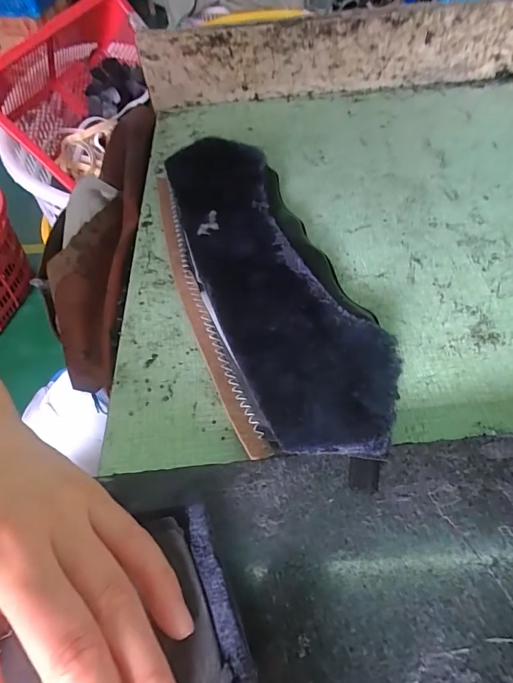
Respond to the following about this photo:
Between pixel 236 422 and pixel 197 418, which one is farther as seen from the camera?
pixel 197 418

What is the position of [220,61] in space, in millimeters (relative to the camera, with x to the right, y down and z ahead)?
(-39, -302, 412)

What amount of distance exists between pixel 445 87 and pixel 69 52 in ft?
3.366

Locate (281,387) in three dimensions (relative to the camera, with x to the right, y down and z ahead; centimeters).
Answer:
(1.4, 2.6, 21.6)

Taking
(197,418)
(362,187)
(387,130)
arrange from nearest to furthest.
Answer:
1. (197,418)
2. (362,187)
3. (387,130)

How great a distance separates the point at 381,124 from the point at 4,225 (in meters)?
1.112

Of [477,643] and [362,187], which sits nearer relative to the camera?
[477,643]

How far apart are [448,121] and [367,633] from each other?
1.477 ft

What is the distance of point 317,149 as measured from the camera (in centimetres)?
38.3

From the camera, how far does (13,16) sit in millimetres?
1746

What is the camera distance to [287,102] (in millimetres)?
443

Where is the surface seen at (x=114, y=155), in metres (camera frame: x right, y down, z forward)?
(-0.154, -0.202, 0.414)

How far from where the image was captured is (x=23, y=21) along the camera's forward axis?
175.1 cm

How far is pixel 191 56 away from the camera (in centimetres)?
40.8

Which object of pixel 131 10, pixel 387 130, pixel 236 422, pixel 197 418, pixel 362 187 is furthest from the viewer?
pixel 131 10

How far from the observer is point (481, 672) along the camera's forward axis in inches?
5.85

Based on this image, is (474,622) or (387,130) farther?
(387,130)

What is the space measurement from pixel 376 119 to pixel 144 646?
0.471 meters

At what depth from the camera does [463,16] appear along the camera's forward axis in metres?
0.391

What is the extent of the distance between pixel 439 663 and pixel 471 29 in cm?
54.2

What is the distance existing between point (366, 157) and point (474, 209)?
11.7 centimetres

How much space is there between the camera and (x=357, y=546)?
175 millimetres

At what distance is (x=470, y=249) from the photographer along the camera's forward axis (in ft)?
0.985
